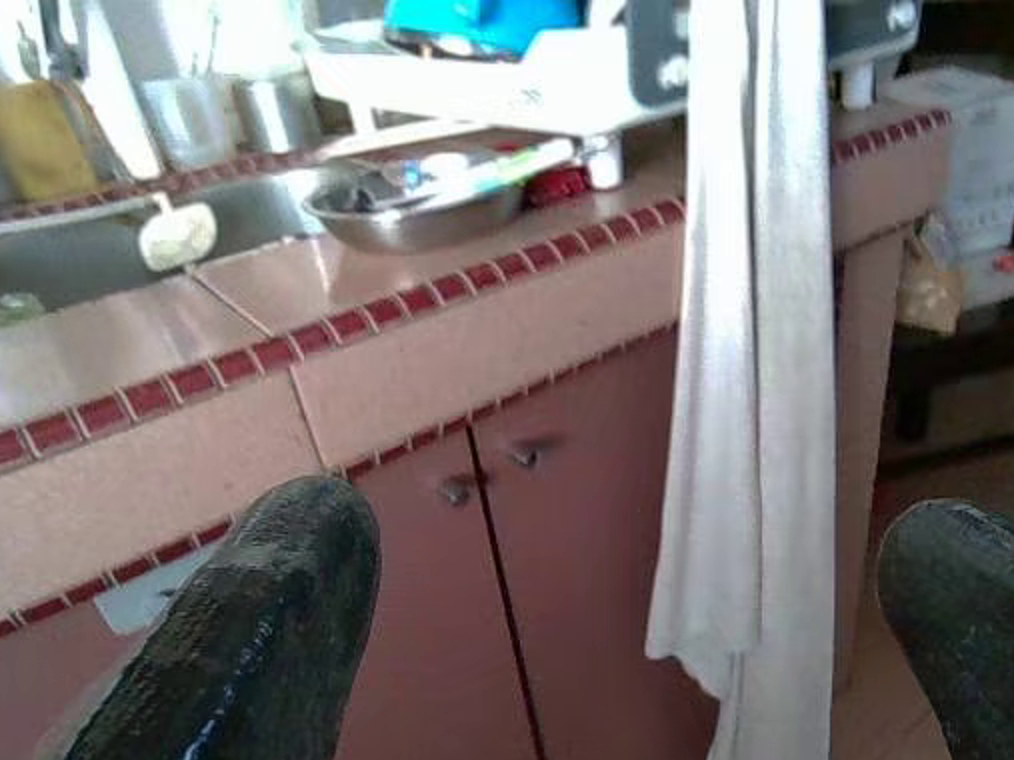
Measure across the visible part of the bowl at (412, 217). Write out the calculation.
Actual span ≈ 11.2 cm
Opposite edges: (316, 217), (510, 219)
Span in the image = √((510 - 316)² + (219 - 217)²) = 194 px
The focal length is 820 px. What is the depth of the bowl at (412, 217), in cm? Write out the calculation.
Distance from the camera = focal length · actual span / span in the image = 820 · 11.2 / 194 = 47.3 cm
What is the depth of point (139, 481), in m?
0.369
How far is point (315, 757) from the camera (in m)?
0.077
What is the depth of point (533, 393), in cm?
48.7
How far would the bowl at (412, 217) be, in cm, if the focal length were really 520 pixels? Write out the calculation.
Distance from the camera = focal length · actual span / span in the image = 520 · 11.2 / 194 = 30.0 cm
